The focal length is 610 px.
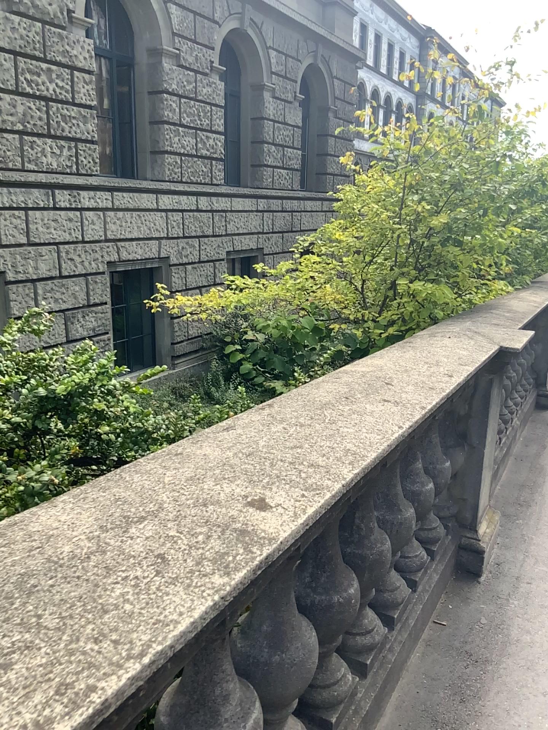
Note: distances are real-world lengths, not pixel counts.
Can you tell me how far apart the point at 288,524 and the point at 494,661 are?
172cm

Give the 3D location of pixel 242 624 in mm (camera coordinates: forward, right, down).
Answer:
(1182, -59, 521)

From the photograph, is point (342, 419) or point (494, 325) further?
point (494, 325)

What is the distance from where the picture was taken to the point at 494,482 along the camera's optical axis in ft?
12.4

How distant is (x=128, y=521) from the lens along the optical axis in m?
0.81

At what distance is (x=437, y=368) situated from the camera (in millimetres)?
1871

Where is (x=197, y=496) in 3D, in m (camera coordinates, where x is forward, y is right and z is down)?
(0.90, -0.11, 0.21)

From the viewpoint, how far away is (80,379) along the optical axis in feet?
5.49

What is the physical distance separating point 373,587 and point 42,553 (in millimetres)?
1331

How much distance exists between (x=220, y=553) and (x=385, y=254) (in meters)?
3.26

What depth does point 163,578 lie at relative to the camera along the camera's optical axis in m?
0.69

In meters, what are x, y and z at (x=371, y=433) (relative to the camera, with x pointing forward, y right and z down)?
(1.25, 0.20, 0.16)

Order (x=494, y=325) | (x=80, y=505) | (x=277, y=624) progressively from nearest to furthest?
1. (x=80, y=505)
2. (x=277, y=624)
3. (x=494, y=325)

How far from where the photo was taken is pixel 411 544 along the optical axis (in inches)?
84.6

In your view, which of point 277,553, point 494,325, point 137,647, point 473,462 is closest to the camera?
point 137,647

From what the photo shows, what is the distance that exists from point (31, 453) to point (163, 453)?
0.77 metres

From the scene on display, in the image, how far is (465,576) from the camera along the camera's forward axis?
2.71 metres

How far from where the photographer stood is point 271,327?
150 inches

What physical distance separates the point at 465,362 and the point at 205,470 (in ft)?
4.05

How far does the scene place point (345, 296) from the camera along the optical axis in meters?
3.81

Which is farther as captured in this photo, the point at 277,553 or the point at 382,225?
the point at 382,225

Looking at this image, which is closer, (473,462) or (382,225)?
(473,462)

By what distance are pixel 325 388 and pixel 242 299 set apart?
2.54m
